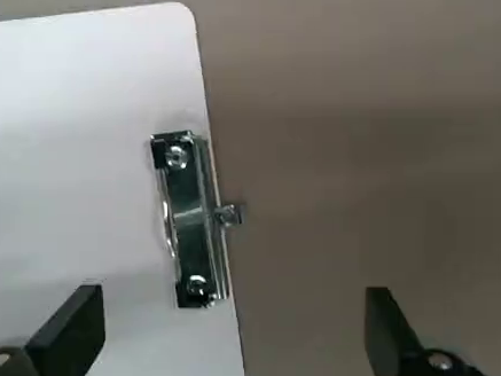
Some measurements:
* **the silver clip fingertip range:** 8.0 centimetres
